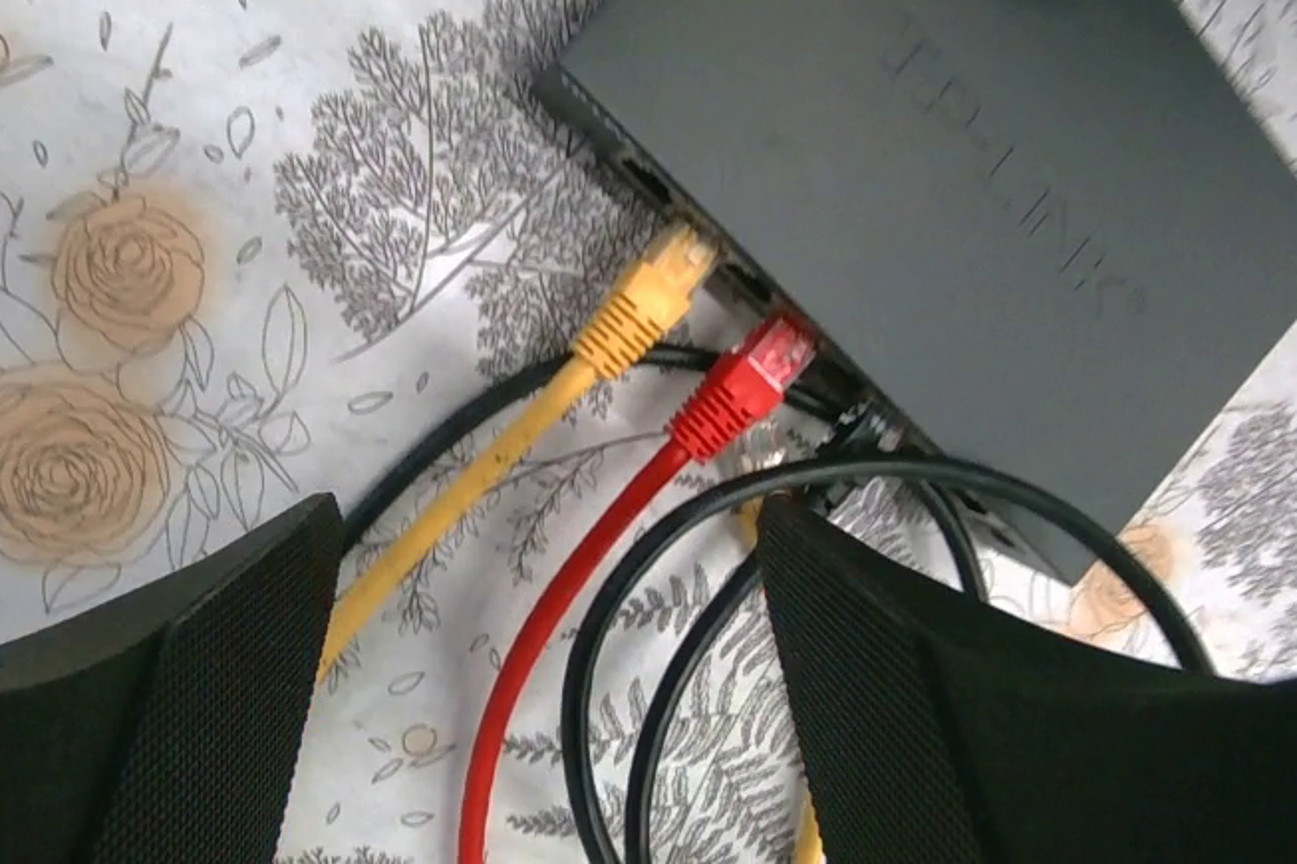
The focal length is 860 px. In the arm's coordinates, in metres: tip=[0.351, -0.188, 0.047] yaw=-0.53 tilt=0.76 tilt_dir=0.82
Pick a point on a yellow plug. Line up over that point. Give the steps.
Yellow plug: pixel (638, 304)
Where the gripper would land: (521, 462)
Error right in the image ≈ 0.020 m
Error up in the image ≈ 0.034 m
Image right, in the arm's axes = (cos(yaw), sin(yaw)) = (cos(-0.53), sin(-0.53)) = (0.863, -0.506)
Image up, in the arm's axes = (-sin(yaw), cos(yaw)) = (0.506, 0.863)
Move = error right · image right + error up · image up = 0.020 · (0.863, -0.506) + 0.034 · (0.506, 0.863) = (0.034, 0.019) m
Target = tip + move = (0.351, -0.188) + (0.034, 0.019) = (0.385, -0.169) m
Length of the move = √(0.034² + 0.019²) = 0.039 m
Already lined up (within 0.02 m)? 0.039 ≥ 0.02, so no
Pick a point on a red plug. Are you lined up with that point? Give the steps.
Red plug: pixel (745, 382)
Where the gripper would land: (521, 462)
Error right in the image ≈ 0.043 m
Error up in the image ≈ 0.018 m
Image right, in the arm's axes = (cos(yaw), sin(yaw)) = (cos(-0.53), sin(-0.53)) = (0.863, -0.506)
Image up, in the arm's axes = (-sin(yaw), cos(yaw)) = (0.506, 0.863)
Move = error right · image right + error up · image up = 0.043 · (0.863, -0.506) + 0.018 · (0.506, 0.863) = (0.046, -0.006) m
Target = tip + move = (0.351, -0.188) + (0.046, -0.006) = (0.397, -0.194) m
Length of the move = √(0.046² + (-0.006)²) = 0.046 m
Lined up (within 0.02 m)? 0.046 ≥ 0.02, so no
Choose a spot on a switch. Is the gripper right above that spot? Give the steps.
Switch: pixel (992, 171)
Where the gripper would land: (521, 462)
Error right in the image ≈ 0.089 m
Error up in the image ≈ 0.060 m
Image right, in the arm's axes = (cos(yaw), sin(yaw)) = (cos(-0.53), sin(-0.53)) = (0.863, -0.506)
Image up, in the arm's axes = (-sin(yaw), cos(yaw)) = (0.506, 0.863)
Move = error right · image right + error up · image up = 0.089 · (0.863, -0.506) + 0.060 · (0.506, 0.863) = (0.107, 0.007) m
Target = tip + move = (0.351, -0.188) + (0.107, 0.007) = (0.458, -0.181) m
Length of the move = √(0.107² + 0.007²) = 0.107 m
Lined up (within 0.02 m)? 0.107 ≥ 0.02, so no
